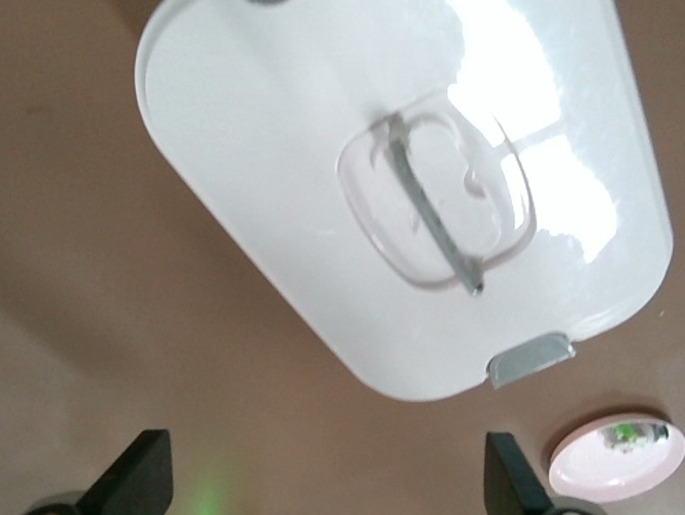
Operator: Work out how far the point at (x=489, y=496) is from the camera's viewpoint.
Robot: About 14.3 centimeters.
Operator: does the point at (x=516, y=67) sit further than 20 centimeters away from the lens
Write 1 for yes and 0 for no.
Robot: 1
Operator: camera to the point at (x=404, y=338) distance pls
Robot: About 37.6 centimeters.
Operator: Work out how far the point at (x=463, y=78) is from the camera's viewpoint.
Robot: About 27.2 centimeters.
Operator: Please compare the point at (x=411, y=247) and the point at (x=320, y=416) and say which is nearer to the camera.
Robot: The point at (x=411, y=247).
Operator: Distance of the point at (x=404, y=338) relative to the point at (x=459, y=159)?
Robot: About 13.8 centimeters.
